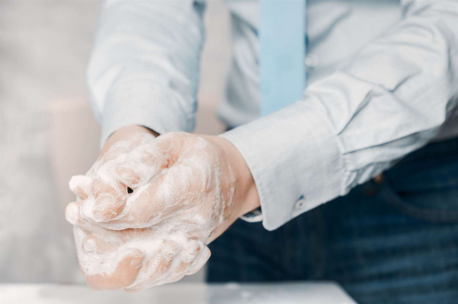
The z-distance from the camera to the shirt cuff at 290,160 is 22 inches.
The distance of the shirt cuff at 290,160 from the spot at pixel 367,104 is about 4 inches.
The spot at pixel 266,95 lies at a distance from the spot at pixel 280,15 of about 4 inches.
Looking at the spot at pixel 266,95 and the spot at pixel 320,110, the camera sits closer to the spot at pixel 320,110.
The camera's distance to the spot at pixel 280,15 is greater than its distance to the spot at pixel 367,104 by 5 inches.
